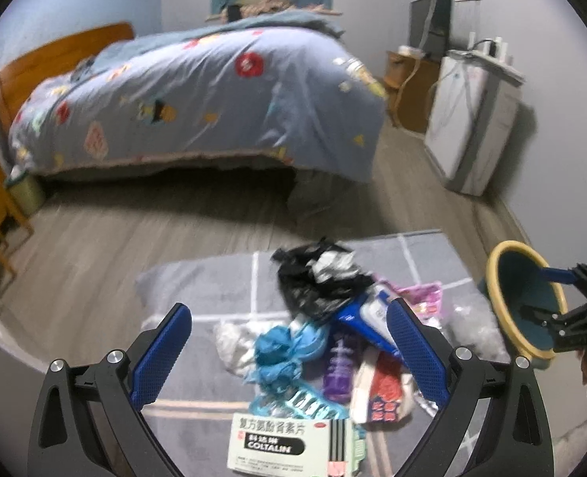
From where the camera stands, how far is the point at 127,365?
0.200ft

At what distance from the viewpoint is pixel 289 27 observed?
521mm

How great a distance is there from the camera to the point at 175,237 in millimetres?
697

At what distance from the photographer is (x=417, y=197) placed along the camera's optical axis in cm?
86.5

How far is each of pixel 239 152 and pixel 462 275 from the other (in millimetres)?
609

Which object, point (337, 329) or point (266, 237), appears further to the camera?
point (266, 237)

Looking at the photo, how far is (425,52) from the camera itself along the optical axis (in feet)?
3.240

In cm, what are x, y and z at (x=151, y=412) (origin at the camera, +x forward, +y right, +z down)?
(20.1, -17.1, 21.3)

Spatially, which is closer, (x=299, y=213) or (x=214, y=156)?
(x=214, y=156)

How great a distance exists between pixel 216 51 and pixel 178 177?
0.564 m

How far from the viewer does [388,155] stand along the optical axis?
1.082m

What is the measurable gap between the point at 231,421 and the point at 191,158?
0.715 m

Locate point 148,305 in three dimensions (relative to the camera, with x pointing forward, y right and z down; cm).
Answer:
(30.4, -21.4, 9.9)

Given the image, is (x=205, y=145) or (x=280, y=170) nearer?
(x=205, y=145)

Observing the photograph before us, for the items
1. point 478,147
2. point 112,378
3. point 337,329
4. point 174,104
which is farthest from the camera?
point 478,147

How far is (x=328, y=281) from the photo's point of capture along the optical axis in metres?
0.258

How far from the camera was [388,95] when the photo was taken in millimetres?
1404

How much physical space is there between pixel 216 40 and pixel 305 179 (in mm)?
512

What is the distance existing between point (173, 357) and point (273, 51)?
642 millimetres

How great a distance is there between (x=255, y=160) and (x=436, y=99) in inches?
38.57

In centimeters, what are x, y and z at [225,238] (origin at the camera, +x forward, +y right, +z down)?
(70.0, -20.0, 0.0)

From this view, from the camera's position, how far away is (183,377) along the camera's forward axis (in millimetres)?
241

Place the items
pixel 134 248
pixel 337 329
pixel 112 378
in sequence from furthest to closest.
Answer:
pixel 134 248, pixel 337 329, pixel 112 378
